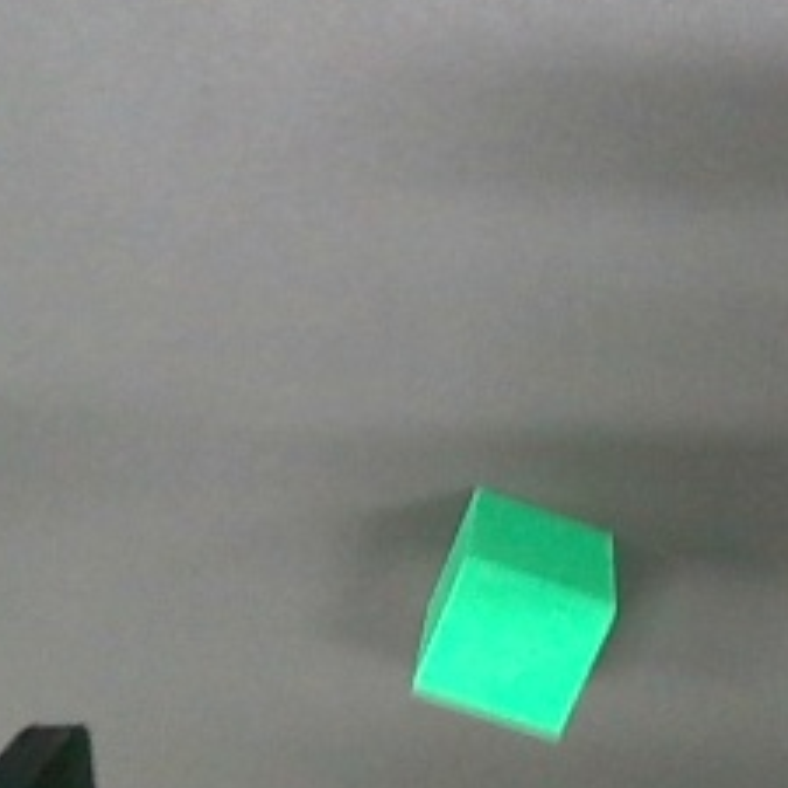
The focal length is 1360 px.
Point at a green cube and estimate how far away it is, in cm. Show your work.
Pixel: (523, 597)
Edges: (485, 715), (554, 517)
Span in pixels = √((554 - 485)² + (715 - 517)²) = 210 px
Physical span ≈ 4.6 cm
Depth = focal length · physical span / span in pixels = 1360 · 4.6 / 210 = 29.8 cm
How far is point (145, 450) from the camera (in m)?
0.311
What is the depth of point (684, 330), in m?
0.304
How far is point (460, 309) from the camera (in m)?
0.302
